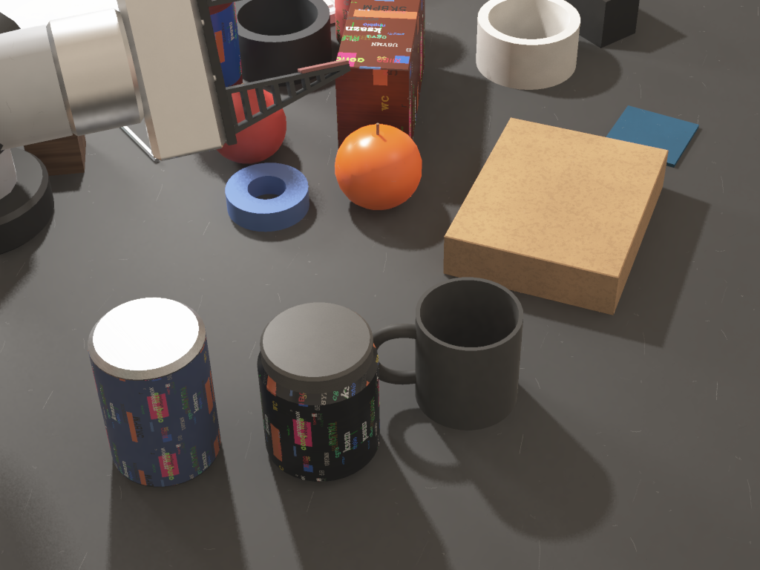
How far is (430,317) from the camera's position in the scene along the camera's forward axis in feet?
3.028

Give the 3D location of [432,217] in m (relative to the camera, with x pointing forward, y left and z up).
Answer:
(1.089, -0.043, 0.055)

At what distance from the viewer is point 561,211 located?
1031mm

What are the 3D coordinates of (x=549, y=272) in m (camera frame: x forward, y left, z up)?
(0.995, -0.127, 0.009)

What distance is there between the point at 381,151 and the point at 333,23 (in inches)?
12.29

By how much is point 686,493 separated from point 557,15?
1.812 feet

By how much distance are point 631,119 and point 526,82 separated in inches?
4.15

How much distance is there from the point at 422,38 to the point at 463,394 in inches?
17.40

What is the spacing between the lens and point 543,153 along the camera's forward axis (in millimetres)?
1089

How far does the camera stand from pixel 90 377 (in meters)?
0.958

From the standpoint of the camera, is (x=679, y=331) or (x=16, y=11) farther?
(x=16, y=11)

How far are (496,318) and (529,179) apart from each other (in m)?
0.176

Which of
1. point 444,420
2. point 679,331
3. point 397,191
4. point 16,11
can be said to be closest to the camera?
point 444,420

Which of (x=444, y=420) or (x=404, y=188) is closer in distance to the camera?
(x=444, y=420)

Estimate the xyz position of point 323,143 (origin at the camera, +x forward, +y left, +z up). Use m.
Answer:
(1.170, 0.050, 0.125)

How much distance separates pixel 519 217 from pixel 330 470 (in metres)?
0.274

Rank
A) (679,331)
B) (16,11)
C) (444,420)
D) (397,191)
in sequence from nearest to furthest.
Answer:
(444,420), (679,331), (397,191), (16,11)

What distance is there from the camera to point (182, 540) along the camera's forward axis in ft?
2.781

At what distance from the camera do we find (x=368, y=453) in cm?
88.0

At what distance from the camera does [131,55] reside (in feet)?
2.622

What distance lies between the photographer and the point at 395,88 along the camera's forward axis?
1093 millimetres

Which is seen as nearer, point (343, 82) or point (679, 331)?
point (679, 331)

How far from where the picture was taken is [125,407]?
2.715ft
